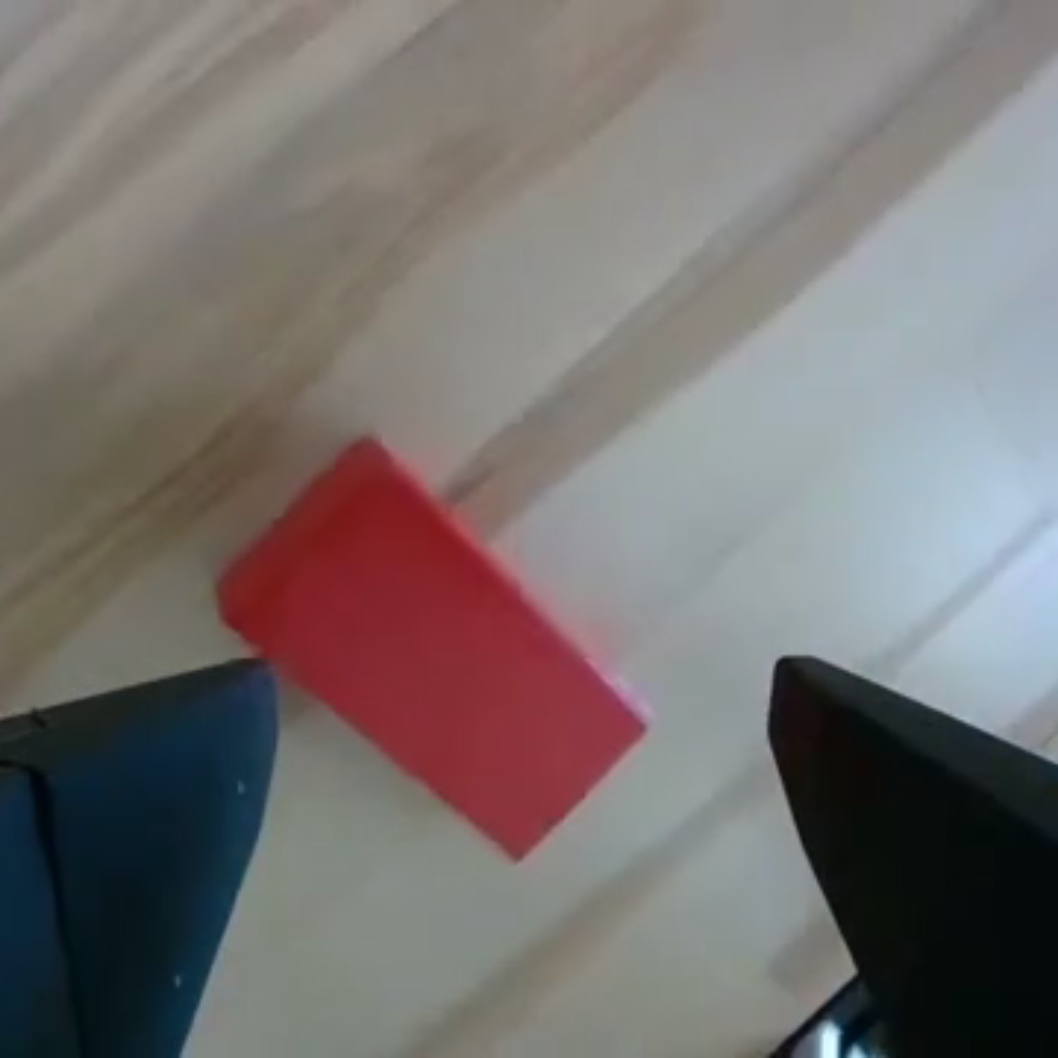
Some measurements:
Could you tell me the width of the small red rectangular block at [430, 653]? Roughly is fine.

3 centimeters

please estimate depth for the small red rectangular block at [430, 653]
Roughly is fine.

14 centimeters

